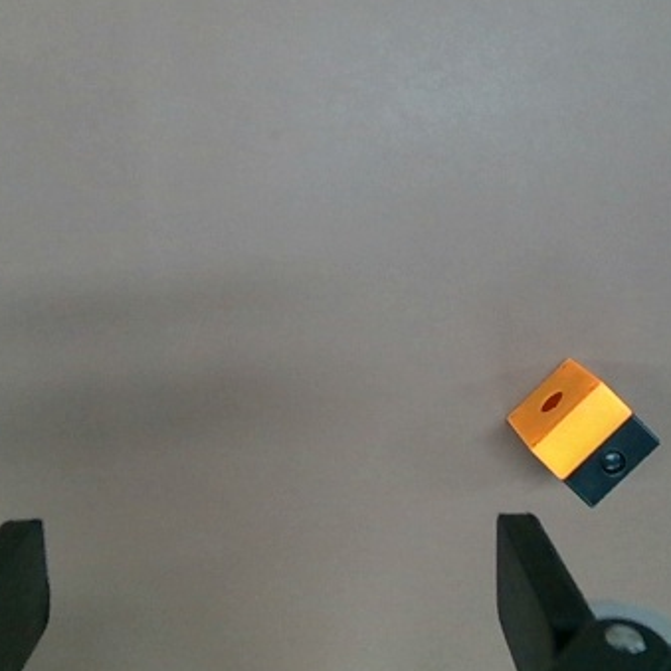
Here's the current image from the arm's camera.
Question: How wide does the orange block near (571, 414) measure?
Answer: Approximately 7.1 centimeters.

